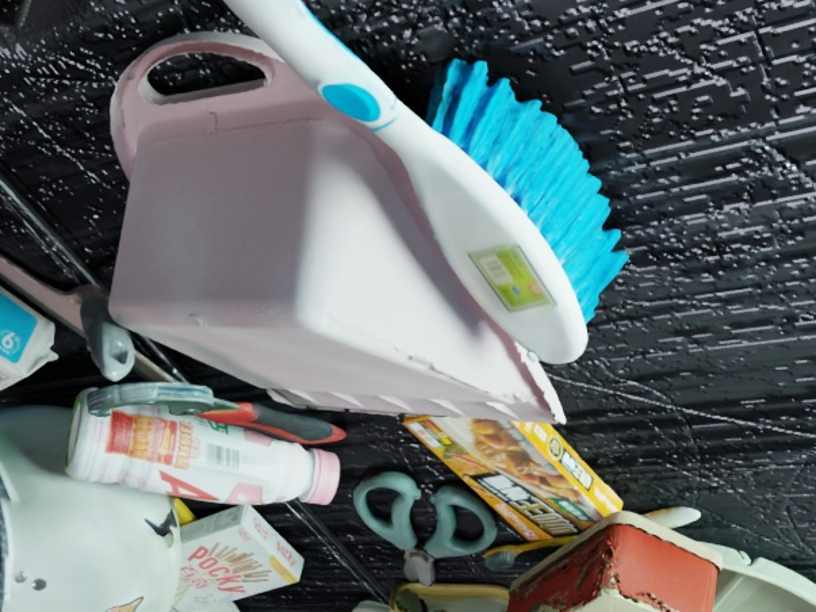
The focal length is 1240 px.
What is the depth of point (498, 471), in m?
0.829
